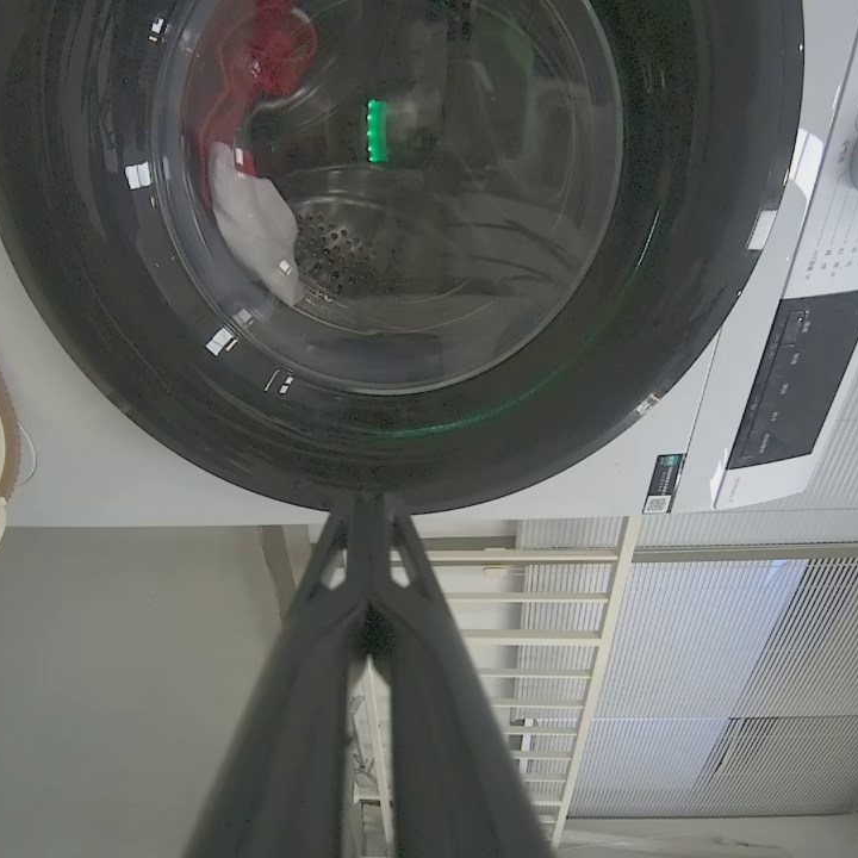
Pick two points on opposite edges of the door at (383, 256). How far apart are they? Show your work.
Physical size: about 45.7 cm
Edges: (11, 256), (757, 256)
Apparent size = 757 - 11 = 746 px
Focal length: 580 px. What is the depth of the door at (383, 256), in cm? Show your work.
Distance from the camera = focal length * physical size / apparent size = 580 * 45.7 / 746 = 35.5 cm
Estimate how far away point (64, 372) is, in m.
0.465
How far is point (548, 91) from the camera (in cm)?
36.8
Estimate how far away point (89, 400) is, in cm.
47.7
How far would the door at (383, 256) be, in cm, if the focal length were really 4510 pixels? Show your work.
Distance from the camera = focal length * physical size / apparent size = 4510 * 45.7 / 746 = 276.3 cm
